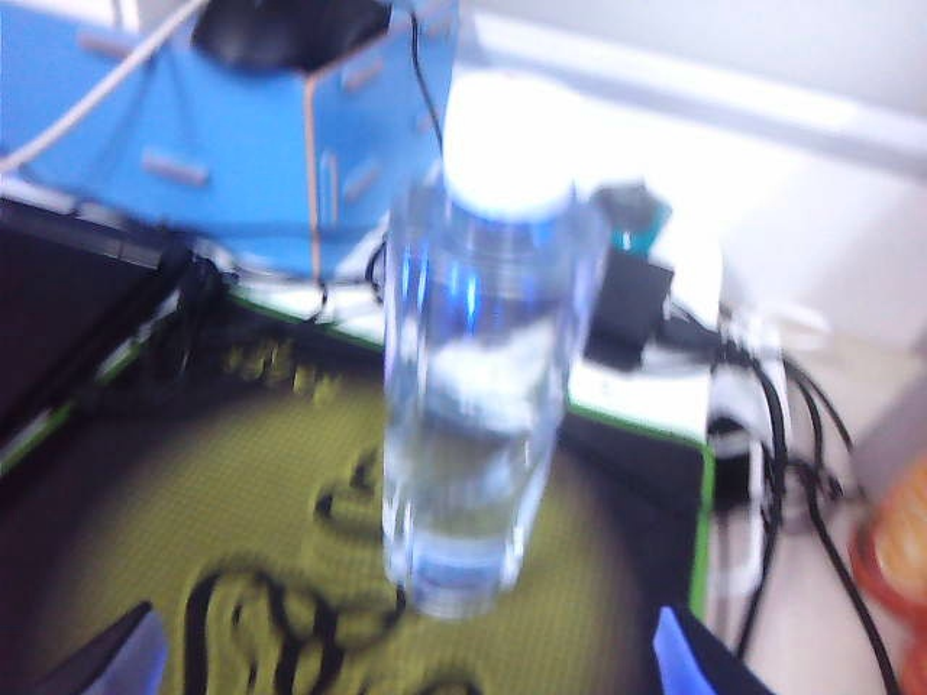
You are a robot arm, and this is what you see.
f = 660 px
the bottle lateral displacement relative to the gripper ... Right by 0.9 centimetres.
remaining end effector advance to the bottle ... 7.7 centimetres.
